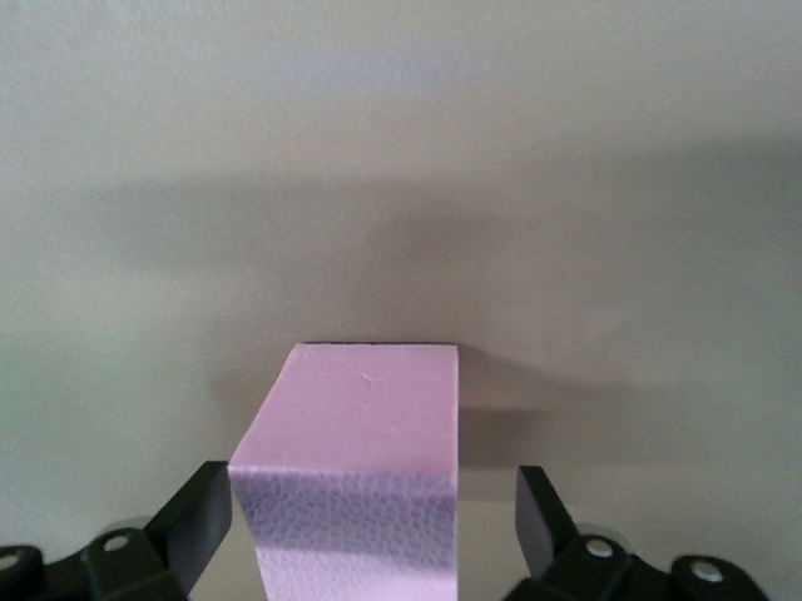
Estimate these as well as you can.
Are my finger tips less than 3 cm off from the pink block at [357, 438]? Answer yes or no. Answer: no
